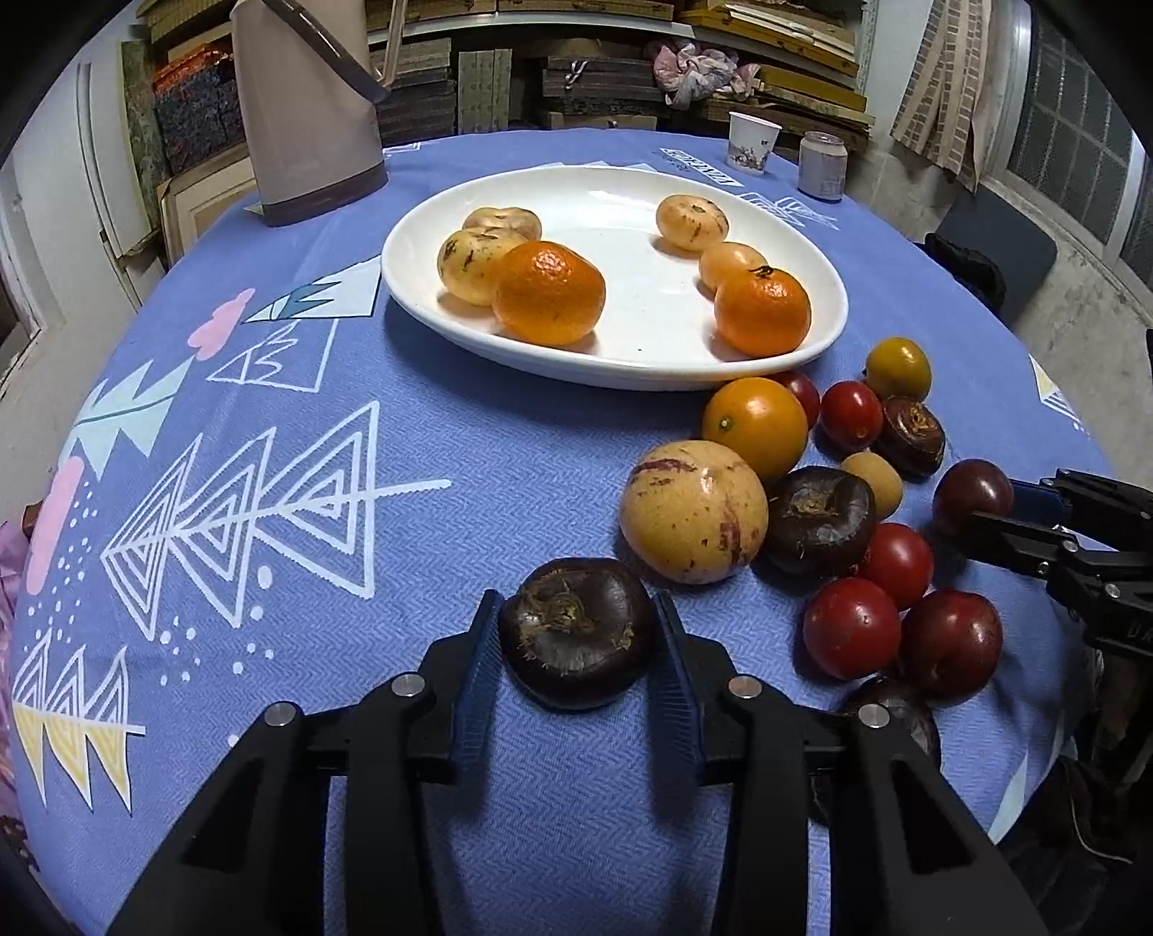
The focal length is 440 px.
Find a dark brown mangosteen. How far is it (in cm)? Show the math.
Pixel: (576, 633)
Endpoints: (524, 686), (635, 575)
Size in pixels = √((635 − 524)² + (686 − 575)²) = 157 px
True size ≈ 4.0 cm
Depth = focal length × true size / size in pixels = 440 × 4.0 / 157 = 11.2 cm
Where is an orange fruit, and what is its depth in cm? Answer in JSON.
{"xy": [756, 428], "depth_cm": 13.3}
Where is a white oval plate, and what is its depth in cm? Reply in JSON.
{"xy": [648, 194], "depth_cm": 28.2}
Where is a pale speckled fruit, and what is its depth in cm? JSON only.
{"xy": [695, 522], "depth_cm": 11.4}
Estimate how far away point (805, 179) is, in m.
0.418
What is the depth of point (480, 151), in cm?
43.2
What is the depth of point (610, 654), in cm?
10.0
